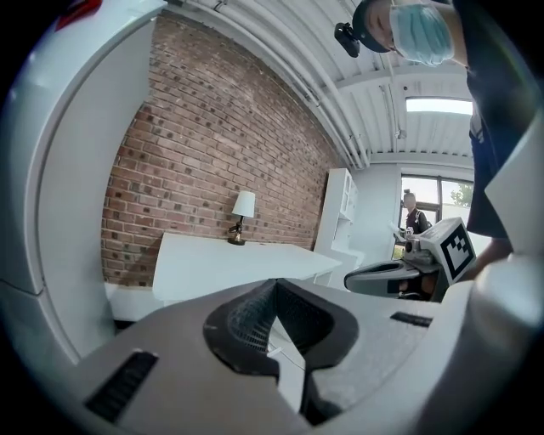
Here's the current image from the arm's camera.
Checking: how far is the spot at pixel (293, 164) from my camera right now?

about 137.8 cm

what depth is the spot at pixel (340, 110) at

about 150.1 cm

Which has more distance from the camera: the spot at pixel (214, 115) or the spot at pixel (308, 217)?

the spot at pixel (308, 217)

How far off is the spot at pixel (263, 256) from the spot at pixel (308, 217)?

about 108.0 cm

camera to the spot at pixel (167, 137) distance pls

about 58.4 cm

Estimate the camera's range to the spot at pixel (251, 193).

about 91.7 cm

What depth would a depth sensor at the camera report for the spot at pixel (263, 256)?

about 81.6 cm

